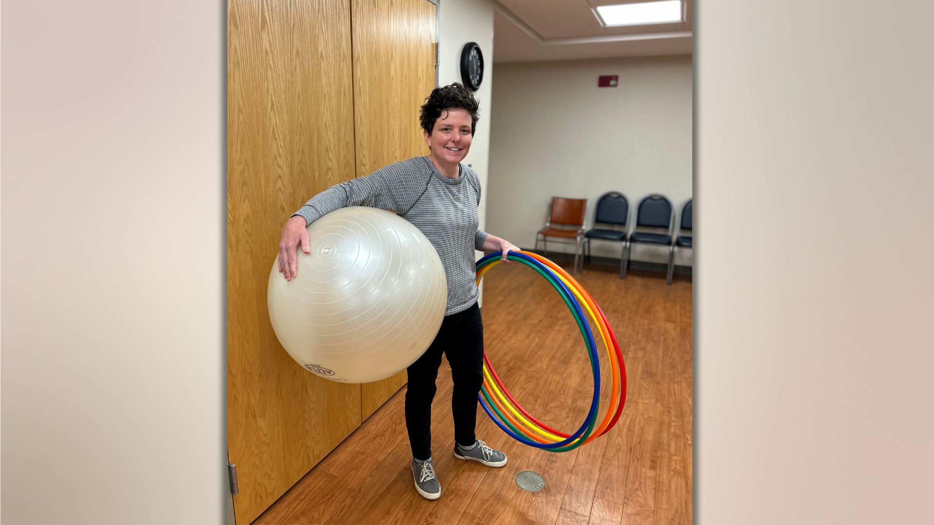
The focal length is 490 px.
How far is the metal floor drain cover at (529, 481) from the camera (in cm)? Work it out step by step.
Edge pixels: (515, 481), (544, 481)
Real size ≈ 11.9 cm
Apparent size = 544 - 515 = 29 px
Depth = focal length * real size / apparent size = 490 * 11.9 / 29 = 201.1 cm
